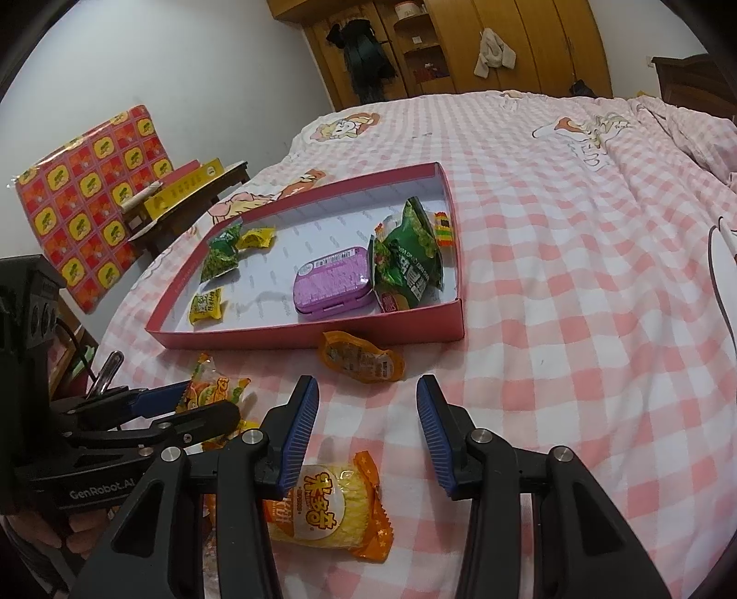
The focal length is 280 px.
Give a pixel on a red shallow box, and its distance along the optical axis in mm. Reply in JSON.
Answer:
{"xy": [414, 322], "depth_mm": 140}

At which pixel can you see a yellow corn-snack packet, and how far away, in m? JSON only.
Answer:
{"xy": [330, 512], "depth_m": 0.092}

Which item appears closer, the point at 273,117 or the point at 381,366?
the point at 381,366

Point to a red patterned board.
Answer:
(87,184)

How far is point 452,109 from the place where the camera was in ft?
2.380

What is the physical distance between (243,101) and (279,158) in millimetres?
618

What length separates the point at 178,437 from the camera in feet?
0.347

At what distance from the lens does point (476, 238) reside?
7.71 inches

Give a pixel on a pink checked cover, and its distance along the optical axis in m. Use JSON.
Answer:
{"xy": [575, 286], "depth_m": 0.140}

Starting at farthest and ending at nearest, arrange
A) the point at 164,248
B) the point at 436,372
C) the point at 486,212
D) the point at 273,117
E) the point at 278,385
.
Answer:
the point at 273,117 > the point at 164,248 > the point at 486,212 > the point at 278,385 > the point at 436,372

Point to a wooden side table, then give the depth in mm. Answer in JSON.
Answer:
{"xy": [184, 202], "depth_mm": 962}

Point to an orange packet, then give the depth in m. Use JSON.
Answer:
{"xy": [359, 357], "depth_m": 0.141}

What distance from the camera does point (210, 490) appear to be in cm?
6.0

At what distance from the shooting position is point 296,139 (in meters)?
0.925

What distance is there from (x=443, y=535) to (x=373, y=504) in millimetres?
34

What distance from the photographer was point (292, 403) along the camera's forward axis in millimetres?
94

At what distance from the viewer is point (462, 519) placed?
0.090 m

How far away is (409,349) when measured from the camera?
15.6cm

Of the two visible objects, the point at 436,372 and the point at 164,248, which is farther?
the point at 164,248

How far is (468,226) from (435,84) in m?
2.867

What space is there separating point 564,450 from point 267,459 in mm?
90

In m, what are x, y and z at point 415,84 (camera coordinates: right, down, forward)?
(0.481, -2.372, 2.266)

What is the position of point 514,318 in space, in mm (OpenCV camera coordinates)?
(82, 5, 145)
